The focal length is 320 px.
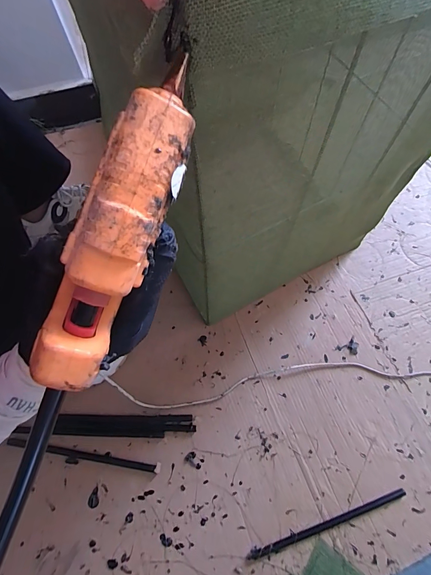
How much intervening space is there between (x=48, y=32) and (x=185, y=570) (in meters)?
1.015

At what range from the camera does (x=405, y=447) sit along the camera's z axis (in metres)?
0.569

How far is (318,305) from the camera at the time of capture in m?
0.670

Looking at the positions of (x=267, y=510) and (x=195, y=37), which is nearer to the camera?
(x=195, y=37)

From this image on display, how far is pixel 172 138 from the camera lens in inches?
6.26

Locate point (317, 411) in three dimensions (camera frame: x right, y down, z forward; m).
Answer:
(0.188, 0.227, 0.595)

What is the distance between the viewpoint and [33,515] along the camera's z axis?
1.812ft

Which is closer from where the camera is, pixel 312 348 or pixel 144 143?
pixel 144 143

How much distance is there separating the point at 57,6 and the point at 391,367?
0.972 m

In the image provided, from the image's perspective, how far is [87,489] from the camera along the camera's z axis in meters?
0.562

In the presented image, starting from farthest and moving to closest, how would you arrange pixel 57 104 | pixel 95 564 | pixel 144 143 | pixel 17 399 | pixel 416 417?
1. pixel 57 104
2. pixel 416 417
3. pixel 95 564
4. pixel 17 399
5. pixel 144 143

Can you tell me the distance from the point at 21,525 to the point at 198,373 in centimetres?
36.9

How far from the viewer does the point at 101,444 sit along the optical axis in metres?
0.583

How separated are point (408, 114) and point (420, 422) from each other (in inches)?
20.66

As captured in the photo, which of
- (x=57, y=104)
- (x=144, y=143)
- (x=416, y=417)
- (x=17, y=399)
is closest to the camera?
(x=144, y=143)

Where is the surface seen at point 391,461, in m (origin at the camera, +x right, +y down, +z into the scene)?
(0.306, 0.300, 0.561)

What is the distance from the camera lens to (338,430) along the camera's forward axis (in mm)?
582

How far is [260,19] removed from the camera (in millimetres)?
161

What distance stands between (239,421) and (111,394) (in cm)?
24.1

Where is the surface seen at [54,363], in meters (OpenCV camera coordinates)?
(-0.078, 0.036, 0.159)

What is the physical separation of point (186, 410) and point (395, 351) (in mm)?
422

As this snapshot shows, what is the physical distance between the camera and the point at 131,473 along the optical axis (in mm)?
565

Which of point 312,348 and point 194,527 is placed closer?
point 194,527
